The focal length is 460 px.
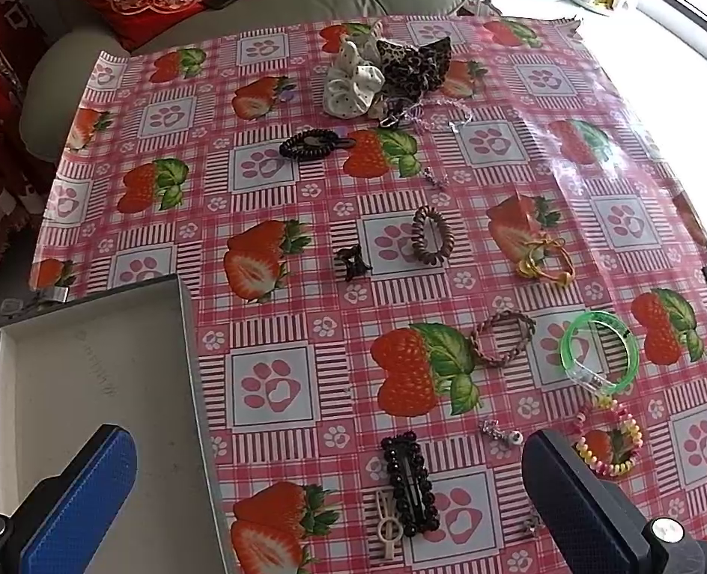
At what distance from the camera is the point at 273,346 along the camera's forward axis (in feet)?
1.259

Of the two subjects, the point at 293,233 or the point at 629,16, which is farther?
the point at 629,16

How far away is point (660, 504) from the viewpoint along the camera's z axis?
0.988 feet

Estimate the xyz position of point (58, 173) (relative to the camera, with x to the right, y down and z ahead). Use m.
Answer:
(-0.360, -0.142, 0.474)

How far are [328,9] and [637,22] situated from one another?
1.972 meters

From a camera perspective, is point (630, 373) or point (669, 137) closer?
point (630, 373)

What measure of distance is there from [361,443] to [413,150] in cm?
31.1

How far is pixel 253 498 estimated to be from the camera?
0.324 metres

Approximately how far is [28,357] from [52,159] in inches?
20.40

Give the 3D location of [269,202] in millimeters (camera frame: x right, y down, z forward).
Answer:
(-84, -86, 457)

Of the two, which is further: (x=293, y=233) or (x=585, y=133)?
(x=585, y=133)

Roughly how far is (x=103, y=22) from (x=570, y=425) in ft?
3.986

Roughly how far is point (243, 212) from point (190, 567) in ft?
1.092

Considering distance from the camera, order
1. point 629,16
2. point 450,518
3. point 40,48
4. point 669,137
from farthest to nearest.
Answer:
point 629,16 > point 669,137 > point 40,48 > point 450,518

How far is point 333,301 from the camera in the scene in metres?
0.403

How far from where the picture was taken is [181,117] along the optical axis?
1.758 ft

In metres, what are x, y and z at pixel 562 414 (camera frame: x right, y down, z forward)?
(0.175, 0.105, 0.346)

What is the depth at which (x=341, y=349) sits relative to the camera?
1.253ft

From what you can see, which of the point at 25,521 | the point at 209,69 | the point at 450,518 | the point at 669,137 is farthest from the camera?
the point at 669,137

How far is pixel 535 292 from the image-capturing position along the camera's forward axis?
0.401 m

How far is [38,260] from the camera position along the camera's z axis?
1.408 ft

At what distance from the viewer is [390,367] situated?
0.373 metres

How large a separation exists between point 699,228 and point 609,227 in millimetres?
144
